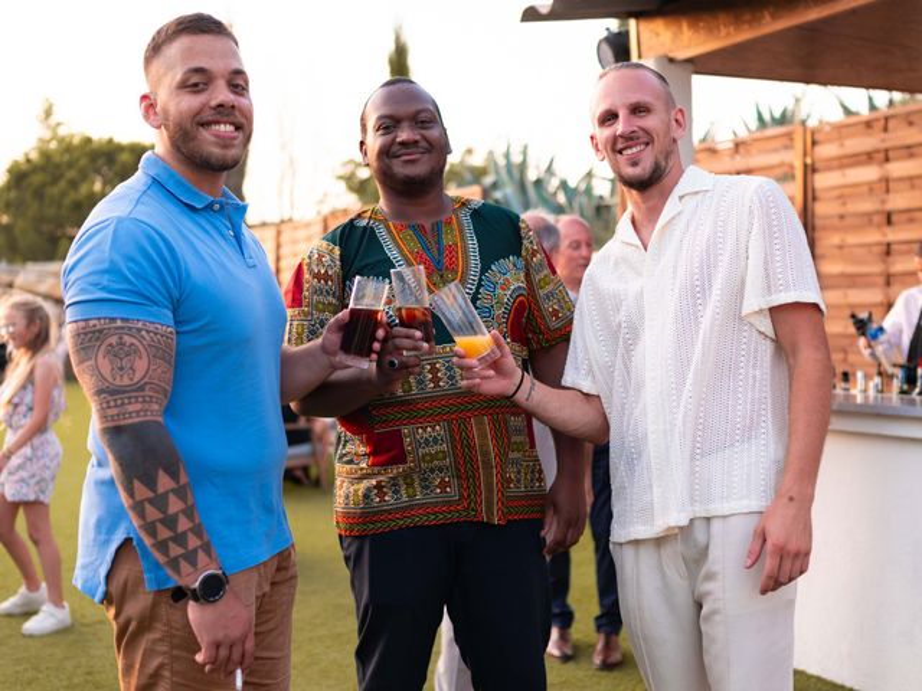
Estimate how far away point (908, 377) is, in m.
4.777
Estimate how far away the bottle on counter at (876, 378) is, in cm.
489.8
